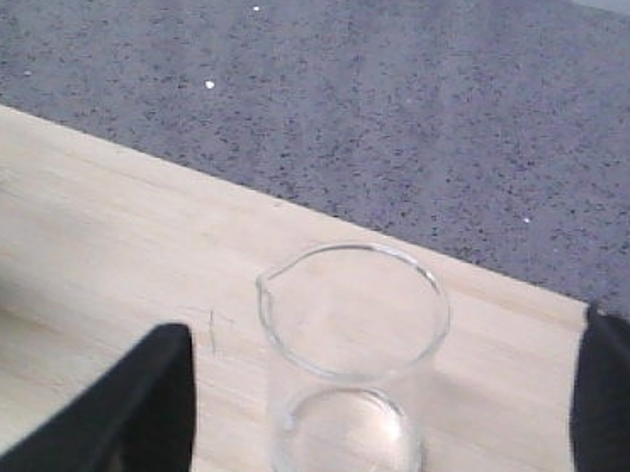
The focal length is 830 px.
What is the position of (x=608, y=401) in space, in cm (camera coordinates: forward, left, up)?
(10.1, -3.6, -2.0)

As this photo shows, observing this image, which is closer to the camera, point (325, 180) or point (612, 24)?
point (325, 180)

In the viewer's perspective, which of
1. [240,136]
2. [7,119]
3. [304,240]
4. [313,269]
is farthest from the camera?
[240,136]

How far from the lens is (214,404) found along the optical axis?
0.266m

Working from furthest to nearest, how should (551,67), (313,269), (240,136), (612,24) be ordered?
(612,24), (551,67), (240,136), (313,269)

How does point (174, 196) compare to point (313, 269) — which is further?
point (174, 196)

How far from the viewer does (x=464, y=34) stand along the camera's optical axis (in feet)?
1.666

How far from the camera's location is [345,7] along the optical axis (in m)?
0.529

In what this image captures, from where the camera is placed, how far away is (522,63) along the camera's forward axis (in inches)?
19.07

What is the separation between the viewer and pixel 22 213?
1.092ft

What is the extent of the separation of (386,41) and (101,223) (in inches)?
9.32

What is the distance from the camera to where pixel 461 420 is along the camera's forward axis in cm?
26.3

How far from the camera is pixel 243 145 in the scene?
1.332ft

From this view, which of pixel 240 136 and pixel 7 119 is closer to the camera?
pixel 7 119

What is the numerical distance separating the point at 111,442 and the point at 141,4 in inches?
18.45

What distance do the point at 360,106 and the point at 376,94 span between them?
0.016 metres

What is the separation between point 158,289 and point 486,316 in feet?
0.382

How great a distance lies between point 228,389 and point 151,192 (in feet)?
0.347

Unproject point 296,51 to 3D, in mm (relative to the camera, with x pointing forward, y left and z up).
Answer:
(482, 11, 108)

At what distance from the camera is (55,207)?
0.335m

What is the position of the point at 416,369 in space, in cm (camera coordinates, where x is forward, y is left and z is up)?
(20.5, -2.5, -3.2)

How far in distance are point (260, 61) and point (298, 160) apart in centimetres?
9.7

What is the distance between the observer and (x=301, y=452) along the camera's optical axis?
0.750ft
